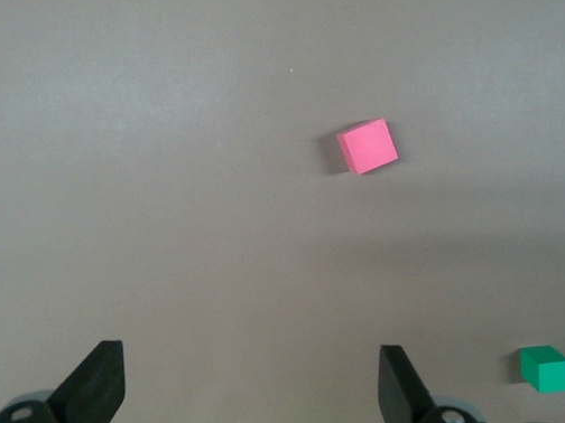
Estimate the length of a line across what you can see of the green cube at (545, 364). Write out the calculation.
Physical span ≈ 7.1 cm
Edge pixels: (545, 346), (545, 393)
Apparent span = 393 - 346 = 47 px
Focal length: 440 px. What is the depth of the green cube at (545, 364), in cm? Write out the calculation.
Depth = focal length * physical span / apparent span = 440 * 7.1 / 47 = 66.5 cm
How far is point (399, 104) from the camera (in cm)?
63.7
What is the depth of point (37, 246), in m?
0.666
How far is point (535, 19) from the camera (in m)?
0.619
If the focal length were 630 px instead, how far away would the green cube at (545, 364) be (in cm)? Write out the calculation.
Depth = focal length * physical span / apparent span = 630 * 7.1 / 47 = 95.2 cm
